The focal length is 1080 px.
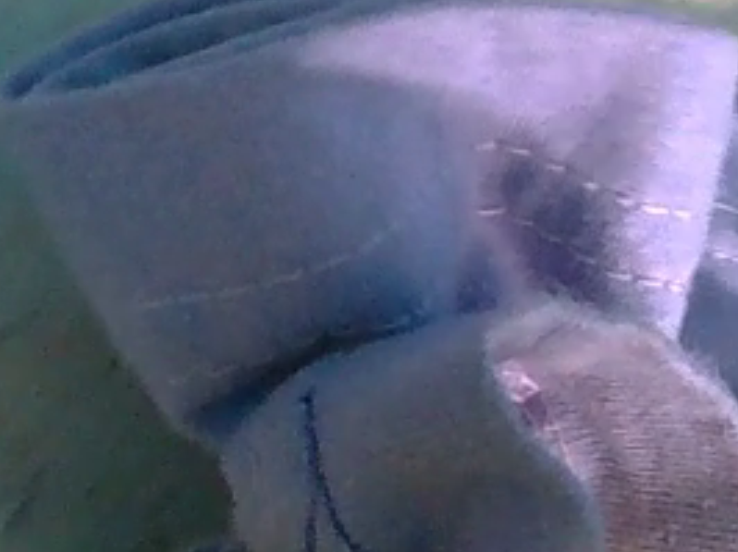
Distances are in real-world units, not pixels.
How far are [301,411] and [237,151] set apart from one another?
0.065ft

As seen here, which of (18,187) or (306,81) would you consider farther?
(18,187)

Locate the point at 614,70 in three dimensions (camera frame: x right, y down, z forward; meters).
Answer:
(0.021, -0.017, 0.089)

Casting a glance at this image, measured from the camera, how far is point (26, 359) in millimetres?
105

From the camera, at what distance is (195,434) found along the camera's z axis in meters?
0.087

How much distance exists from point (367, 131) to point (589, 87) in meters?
0.021

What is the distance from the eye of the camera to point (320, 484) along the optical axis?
0.242 ft

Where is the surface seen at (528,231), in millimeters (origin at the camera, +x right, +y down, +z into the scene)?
(14, -4, 95)

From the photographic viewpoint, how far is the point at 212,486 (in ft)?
0.402

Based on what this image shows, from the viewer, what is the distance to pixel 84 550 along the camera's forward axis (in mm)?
113

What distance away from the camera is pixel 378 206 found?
3.25 inches

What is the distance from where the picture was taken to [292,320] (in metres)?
0.083

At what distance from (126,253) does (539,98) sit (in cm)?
3.6

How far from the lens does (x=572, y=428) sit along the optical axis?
86 millimetres

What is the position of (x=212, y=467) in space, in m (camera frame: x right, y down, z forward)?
(-0.017, 0.021, 0.122)

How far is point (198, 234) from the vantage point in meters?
0.082

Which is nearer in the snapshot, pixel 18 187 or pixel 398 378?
pixel 398 378

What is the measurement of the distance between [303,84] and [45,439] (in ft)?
0.161

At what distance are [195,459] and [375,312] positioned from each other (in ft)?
0.148

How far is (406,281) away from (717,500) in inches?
1.23
